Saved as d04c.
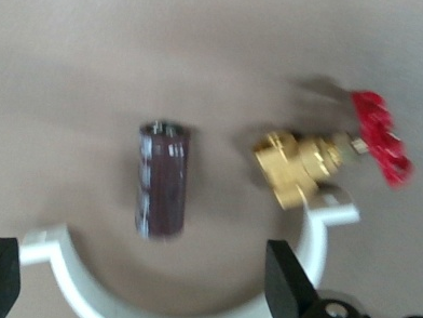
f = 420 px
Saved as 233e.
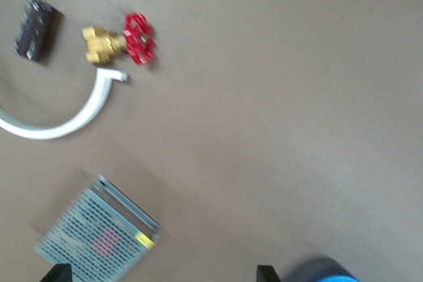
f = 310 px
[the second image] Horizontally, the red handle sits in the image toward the left.
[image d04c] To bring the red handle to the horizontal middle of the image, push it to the left.
